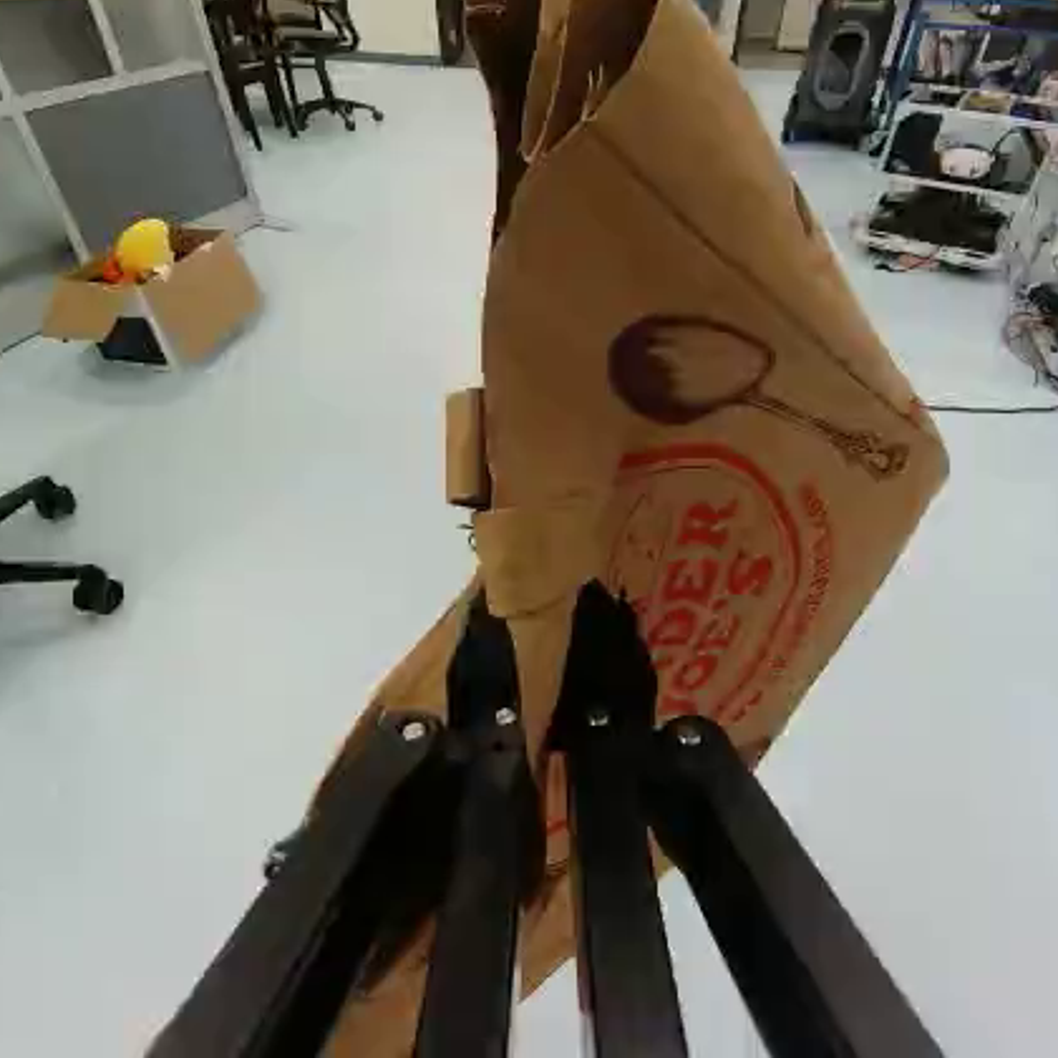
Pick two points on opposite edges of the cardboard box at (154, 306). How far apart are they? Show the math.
True size ≈ 58.8 cm
Edges: (72, 339), (248, 270)
Apparent size = √((248 - 72)² + (339 - 270)²) = 189 px
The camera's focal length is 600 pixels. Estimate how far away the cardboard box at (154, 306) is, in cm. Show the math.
Depth = focal length · true size / apparent size = 600 · 58.8 / 189 = 186.7 cm
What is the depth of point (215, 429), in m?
1.680
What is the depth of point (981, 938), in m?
0.804
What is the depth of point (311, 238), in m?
2.822
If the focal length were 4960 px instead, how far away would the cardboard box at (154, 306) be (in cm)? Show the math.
Depth = focal length · true size / apparent size = 4960 · 58.8 / 189 = 1543.1 cm
